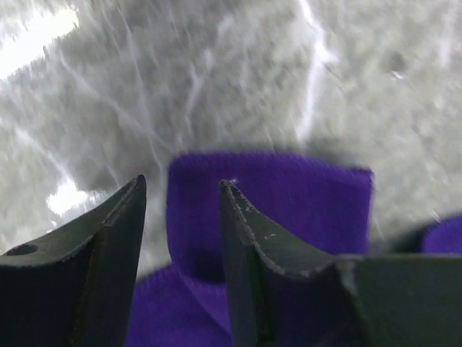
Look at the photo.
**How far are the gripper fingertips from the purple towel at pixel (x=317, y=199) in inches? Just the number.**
2.6

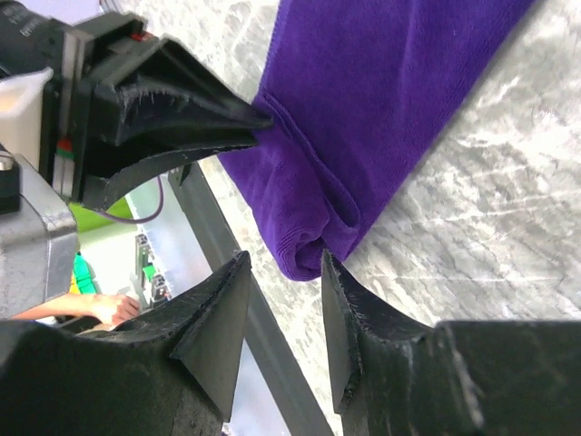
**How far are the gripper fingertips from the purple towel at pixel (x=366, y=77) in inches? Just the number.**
4.6

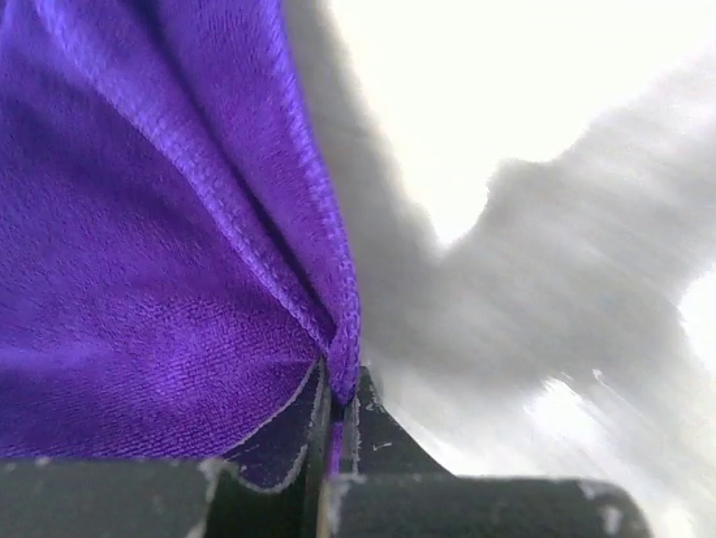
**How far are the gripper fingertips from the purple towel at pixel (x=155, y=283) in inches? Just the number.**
2.7

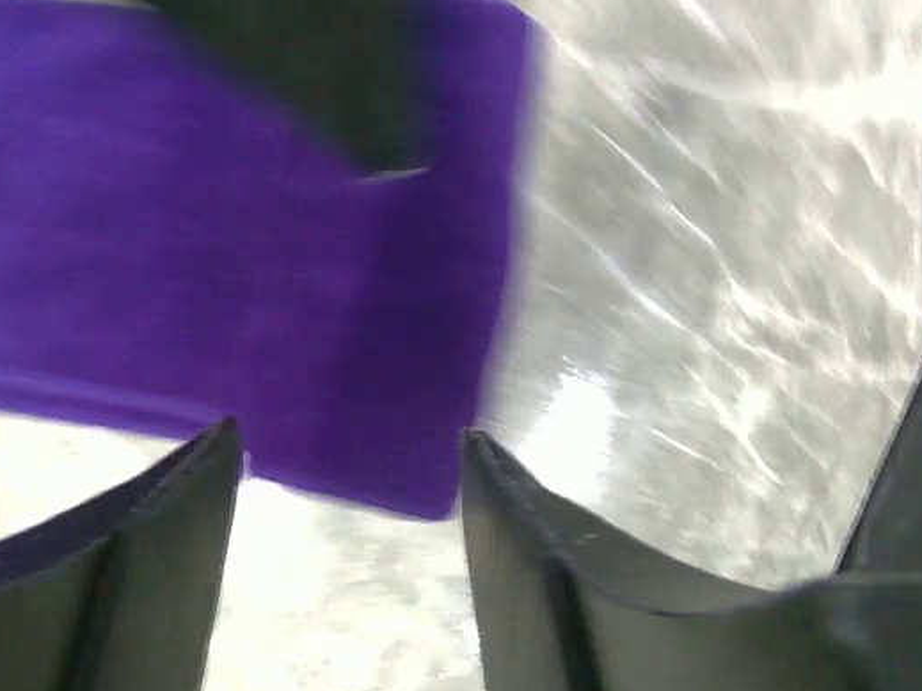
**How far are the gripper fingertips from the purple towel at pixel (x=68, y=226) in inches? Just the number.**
6.4

